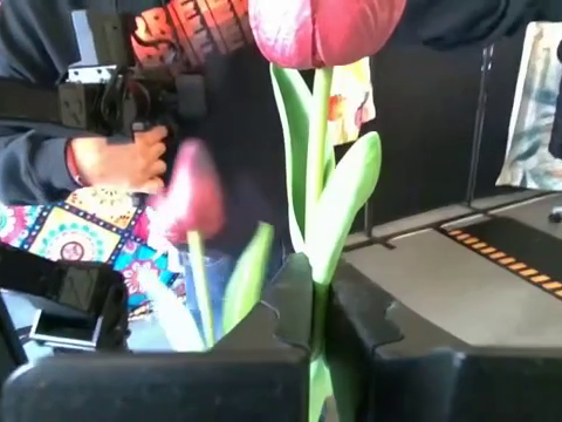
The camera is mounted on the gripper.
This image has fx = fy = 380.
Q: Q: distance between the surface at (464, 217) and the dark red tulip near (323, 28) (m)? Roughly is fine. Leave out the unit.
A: 2.9
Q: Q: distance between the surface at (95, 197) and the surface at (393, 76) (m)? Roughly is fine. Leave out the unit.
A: 1.7
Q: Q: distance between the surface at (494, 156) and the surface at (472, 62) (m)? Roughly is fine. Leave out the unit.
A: 0.7
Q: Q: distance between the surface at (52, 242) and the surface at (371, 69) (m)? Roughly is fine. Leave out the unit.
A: 1.8
